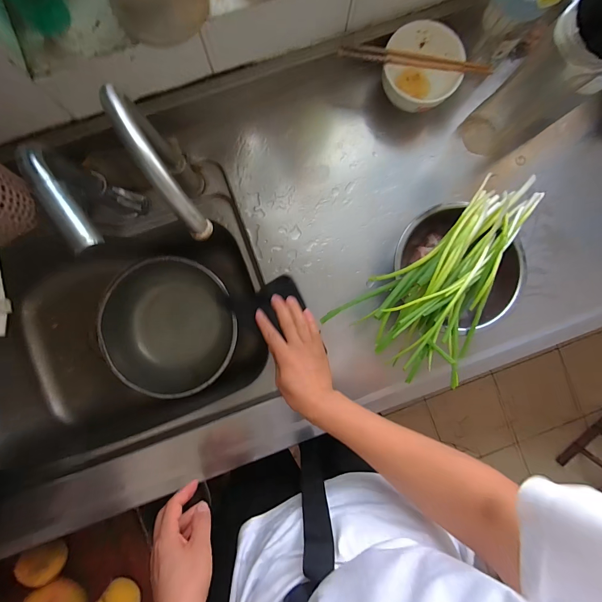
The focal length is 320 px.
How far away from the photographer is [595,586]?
16.9 cm

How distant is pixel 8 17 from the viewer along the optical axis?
358 mm

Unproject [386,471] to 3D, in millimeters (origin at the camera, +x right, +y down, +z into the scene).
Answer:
(95, 187, 354)

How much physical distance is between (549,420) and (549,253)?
3.585 feet

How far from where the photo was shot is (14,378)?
60.9 centimetres

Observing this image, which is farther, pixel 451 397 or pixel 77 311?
pixel 451 397

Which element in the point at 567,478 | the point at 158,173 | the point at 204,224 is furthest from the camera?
the point at 567,478

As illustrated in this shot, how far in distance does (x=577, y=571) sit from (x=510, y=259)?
380mm

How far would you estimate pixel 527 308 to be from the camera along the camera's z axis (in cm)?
52.5

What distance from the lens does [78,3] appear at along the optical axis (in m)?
0.361

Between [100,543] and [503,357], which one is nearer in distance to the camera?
[503,357]

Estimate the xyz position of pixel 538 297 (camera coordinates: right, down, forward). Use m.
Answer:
(0.389, -0.006, 0.524)

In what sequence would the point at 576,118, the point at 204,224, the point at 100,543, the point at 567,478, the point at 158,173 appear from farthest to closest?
the point at 567,478
the point at 100,543
the point at 576,118
the point at 204,224
the point at 158,173

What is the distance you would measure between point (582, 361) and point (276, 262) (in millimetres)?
1439

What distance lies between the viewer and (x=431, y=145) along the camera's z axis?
0.533 meters

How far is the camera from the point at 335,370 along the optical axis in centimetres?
54.8

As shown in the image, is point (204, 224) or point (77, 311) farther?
point (77, 311)

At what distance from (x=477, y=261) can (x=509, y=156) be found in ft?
0.768

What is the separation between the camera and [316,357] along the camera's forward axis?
468 millimetres

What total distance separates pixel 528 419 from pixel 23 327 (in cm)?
162.7

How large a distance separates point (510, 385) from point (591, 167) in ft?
3.253

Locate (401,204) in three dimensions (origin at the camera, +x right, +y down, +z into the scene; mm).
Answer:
(157, -151, 500)

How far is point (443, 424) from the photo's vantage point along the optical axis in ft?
4.199
